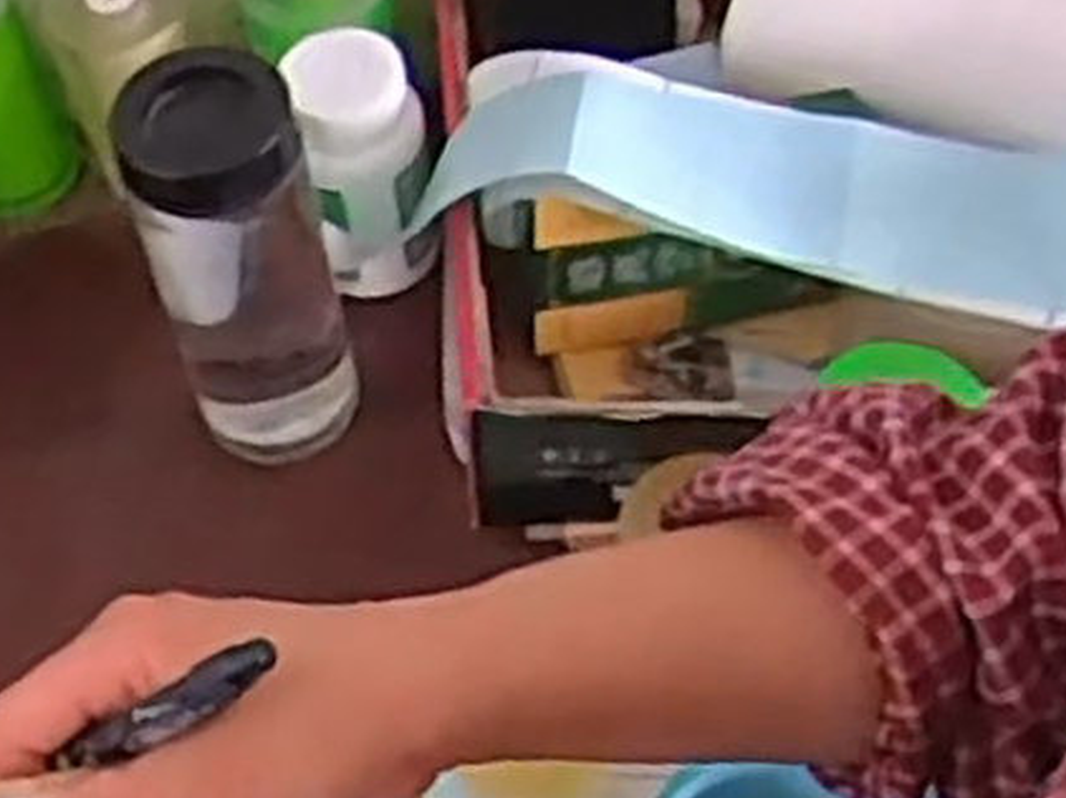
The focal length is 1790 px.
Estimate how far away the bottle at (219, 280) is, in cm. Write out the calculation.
Opposite edges: (177, 51), (295, 461)
Physical size ≈ 16.4 cm
Size in the image = √((295 - 177)² + (461 - 51)²) = 427 px
Depth = focal length × physical size / size in the image = 1790 × 16.4 / 427 = 68.7 cm
